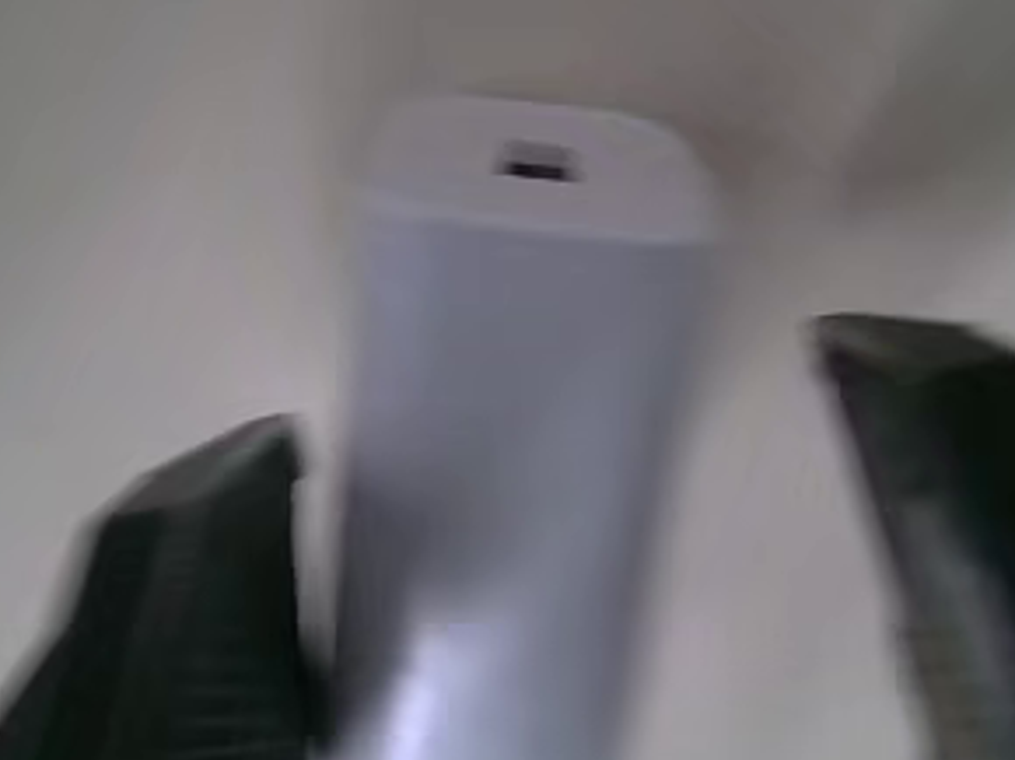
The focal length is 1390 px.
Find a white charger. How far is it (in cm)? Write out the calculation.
Location: (516, 499)
Edge pixels: (343, 473), (659, 515)
Apparent size = sqrt((659 - 343)**2 + (515 - 473)**2) = 319 px
Real size ~ 2.1 cm
Depth = focal length * real size / apparent size = 1390 * 2.1 / 319 = 9.2 cm
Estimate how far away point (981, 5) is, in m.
0.107
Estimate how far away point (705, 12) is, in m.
0.108
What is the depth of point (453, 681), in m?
0.092
